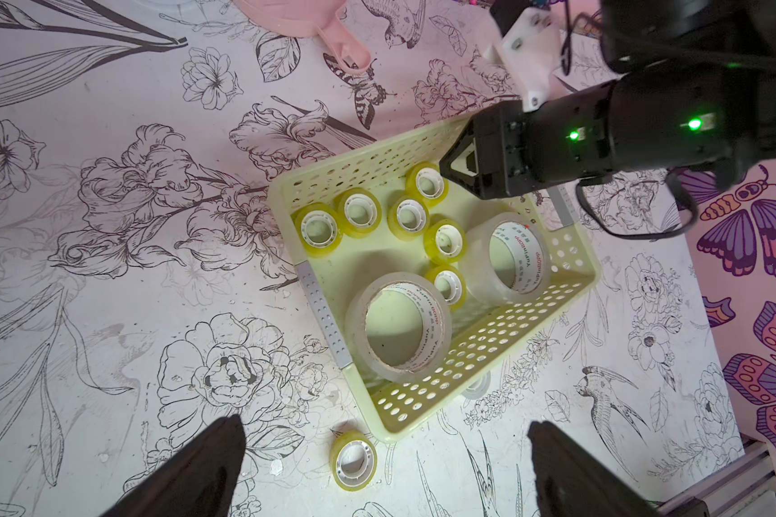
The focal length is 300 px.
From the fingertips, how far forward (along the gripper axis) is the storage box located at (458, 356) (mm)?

Approximately 166 millimeters.

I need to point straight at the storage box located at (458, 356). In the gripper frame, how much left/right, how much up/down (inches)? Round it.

3 inches to the right, 5 inches down.

